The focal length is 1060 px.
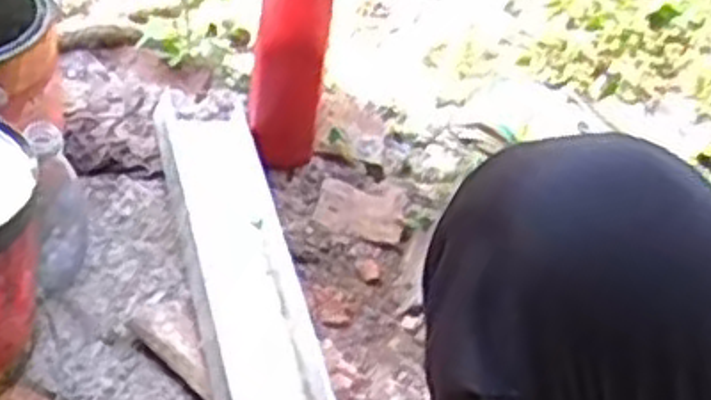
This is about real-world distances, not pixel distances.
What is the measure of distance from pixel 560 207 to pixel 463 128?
683mm

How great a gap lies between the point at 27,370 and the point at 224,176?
261 mm

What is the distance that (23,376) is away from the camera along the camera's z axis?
2.357 feet

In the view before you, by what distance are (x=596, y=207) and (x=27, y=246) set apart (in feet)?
1.38

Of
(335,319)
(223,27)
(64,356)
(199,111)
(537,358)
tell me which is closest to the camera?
(537,358)

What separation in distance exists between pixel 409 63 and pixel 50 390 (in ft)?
1.84

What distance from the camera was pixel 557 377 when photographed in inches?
14.71

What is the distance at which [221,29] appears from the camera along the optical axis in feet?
3.77

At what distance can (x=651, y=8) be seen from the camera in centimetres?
111.7

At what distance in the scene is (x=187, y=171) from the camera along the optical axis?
0.95 m

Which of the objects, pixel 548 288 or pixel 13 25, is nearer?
pixel 548 288

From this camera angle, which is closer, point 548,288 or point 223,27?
point 548,288

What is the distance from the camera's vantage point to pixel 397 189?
96.0 centimetres

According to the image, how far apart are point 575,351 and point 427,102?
0.74 m

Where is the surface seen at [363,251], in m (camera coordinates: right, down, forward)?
(0.006, 0.043, 0.894)

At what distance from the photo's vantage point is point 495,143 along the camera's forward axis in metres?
1.04

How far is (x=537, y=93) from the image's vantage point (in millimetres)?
1081

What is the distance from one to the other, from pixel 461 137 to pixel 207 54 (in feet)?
0.88

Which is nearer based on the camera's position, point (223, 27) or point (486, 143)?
point (486, 143)

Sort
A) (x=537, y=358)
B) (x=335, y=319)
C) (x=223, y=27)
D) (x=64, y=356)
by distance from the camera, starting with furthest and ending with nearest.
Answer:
(x=223, y=27) → (x=335, y=319) → (x=64, y=356) → (x=537, y=358)

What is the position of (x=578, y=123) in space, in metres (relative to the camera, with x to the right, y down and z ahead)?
(0.219, -0.076, 1.072)

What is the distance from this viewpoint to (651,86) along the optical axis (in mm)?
1039

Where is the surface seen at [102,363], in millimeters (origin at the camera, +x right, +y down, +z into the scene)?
(-186, 121, 767)
